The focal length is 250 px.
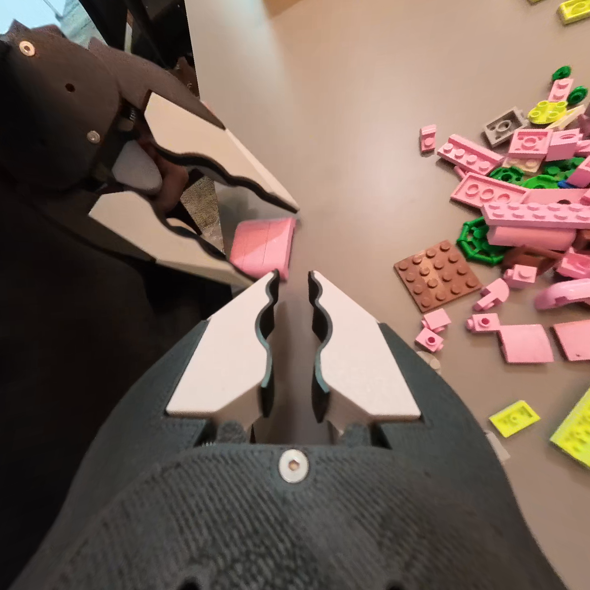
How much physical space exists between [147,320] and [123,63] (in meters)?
0.143

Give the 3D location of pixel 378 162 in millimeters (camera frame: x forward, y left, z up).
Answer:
(173, -59, 93)

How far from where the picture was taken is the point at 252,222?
7.29 inches

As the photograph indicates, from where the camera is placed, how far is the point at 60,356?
0.126 m

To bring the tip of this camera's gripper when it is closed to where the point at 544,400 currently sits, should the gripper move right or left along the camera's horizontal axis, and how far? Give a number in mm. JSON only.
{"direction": "right", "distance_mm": 109}

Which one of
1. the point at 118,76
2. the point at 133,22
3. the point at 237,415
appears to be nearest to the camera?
the point at 237,415

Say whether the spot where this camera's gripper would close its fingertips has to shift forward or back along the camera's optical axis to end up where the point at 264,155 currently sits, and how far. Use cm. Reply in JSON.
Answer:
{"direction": "forward", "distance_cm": 6.1}

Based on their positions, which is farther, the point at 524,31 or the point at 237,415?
the point at 524,31

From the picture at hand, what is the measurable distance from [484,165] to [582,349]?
0.103 m

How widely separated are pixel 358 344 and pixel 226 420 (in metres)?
0.047

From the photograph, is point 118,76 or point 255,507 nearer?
point 255,507

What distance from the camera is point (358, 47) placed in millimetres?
214

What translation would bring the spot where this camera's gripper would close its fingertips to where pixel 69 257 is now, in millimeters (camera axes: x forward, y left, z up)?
(1, 140, 9)

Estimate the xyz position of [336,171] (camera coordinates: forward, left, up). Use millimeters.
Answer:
(183, -31, 92)

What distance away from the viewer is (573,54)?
0.149 metres

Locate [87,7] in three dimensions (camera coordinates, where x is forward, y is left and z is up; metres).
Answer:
(0.735, 0.615, 0.852)

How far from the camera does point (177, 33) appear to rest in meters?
0.807

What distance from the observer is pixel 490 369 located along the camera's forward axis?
118 mm

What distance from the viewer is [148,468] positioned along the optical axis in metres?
0.053

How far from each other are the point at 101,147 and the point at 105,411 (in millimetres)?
138

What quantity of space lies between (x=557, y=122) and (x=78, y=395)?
29.2 centimetres

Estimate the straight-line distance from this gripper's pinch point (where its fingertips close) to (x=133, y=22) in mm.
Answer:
1320

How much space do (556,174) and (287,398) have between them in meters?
0.188

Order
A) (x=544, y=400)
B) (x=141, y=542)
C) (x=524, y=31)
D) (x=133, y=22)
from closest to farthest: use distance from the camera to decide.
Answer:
(x=141, y=542), (x=544, y=400), (x=524, y=31), (x=133, y=22)

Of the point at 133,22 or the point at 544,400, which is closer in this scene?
the point at 544,400

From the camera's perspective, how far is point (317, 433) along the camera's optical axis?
0.443 ft

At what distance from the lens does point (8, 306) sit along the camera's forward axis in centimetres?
12.0
